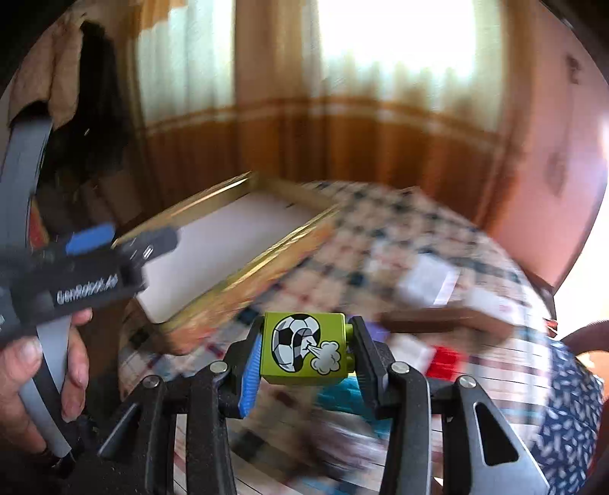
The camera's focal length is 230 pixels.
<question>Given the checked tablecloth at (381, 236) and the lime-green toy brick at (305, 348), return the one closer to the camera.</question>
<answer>The lime-green toy brick.</answer>
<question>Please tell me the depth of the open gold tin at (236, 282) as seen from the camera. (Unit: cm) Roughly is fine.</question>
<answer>21 centimetres.</answer>
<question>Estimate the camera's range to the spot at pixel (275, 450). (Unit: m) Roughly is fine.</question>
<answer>0.13 metres.</answer>
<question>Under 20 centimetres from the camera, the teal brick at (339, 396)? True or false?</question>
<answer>True.</answer>
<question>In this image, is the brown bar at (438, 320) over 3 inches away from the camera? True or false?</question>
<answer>True.</answer>
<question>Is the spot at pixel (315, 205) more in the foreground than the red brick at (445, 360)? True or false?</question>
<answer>False.</answer>
